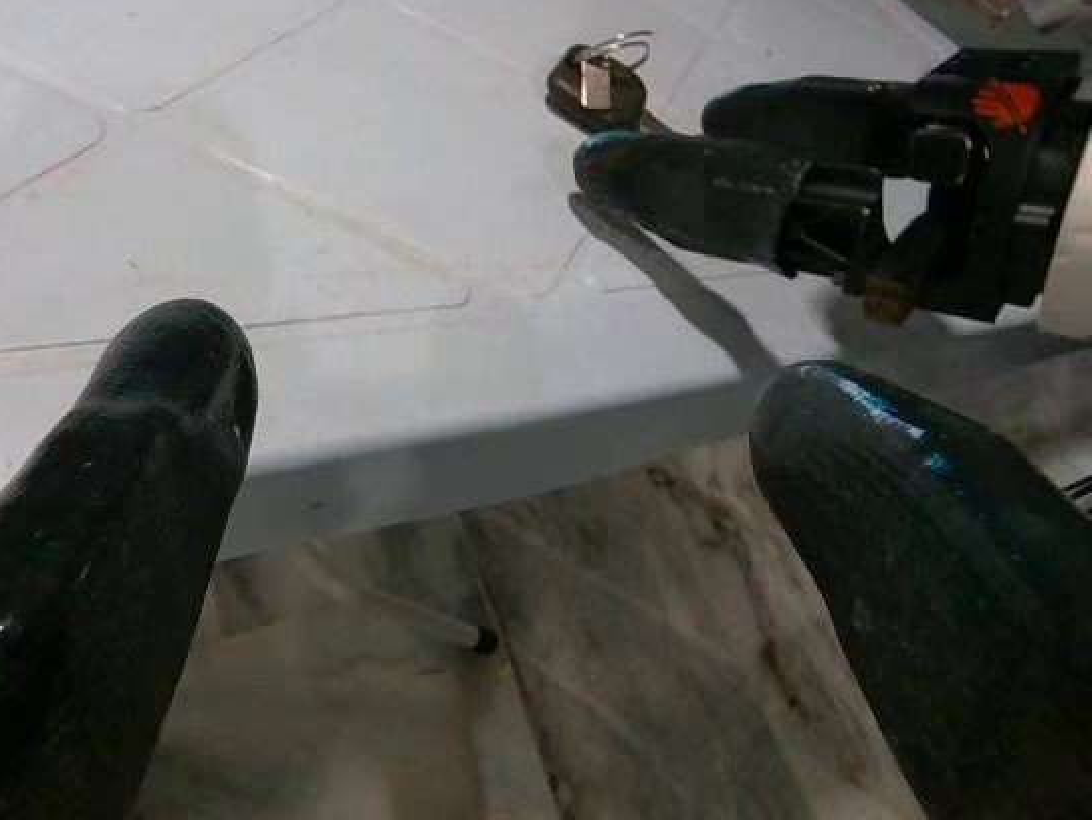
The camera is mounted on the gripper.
The span of the dark key fob from edge to edge is 0.033m.
